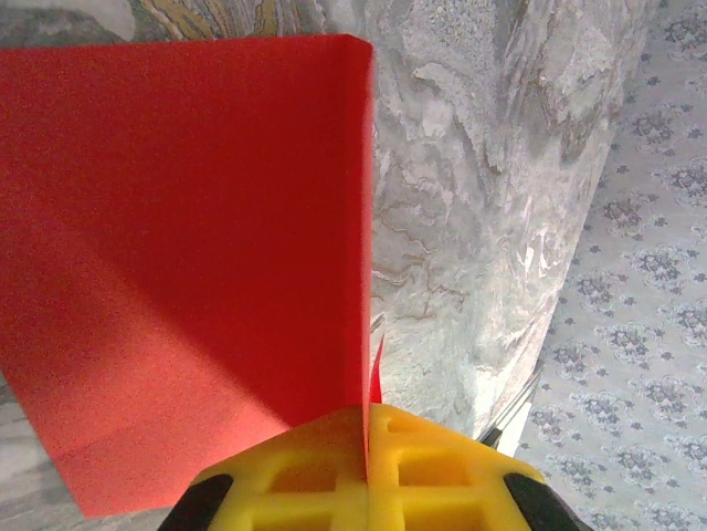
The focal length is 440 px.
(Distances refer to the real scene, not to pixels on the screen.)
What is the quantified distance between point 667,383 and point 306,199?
2.242 feet

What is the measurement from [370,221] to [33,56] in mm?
107

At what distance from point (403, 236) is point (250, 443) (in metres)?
0.100

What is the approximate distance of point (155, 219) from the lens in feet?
0.292

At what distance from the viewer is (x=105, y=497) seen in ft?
0.342

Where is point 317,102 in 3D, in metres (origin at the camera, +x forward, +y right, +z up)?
(0.109, -0.010, 0.041)

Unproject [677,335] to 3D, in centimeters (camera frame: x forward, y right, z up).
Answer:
(58.6, 43.6, -9.5)

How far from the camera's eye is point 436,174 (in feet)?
0.625

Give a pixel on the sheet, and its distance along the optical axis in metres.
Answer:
[189,254], 0.097 metres

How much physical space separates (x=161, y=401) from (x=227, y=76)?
3.01 inches

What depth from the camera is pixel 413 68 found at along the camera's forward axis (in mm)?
151

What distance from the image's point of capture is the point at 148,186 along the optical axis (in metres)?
0.086

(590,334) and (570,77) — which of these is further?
(590,334)

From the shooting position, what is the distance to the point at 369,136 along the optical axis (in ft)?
0.445

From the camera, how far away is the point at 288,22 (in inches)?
4.10

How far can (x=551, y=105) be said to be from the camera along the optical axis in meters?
0.288

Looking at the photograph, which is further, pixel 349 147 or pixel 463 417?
pixel 463 417

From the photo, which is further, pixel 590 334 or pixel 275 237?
pixel 590 334
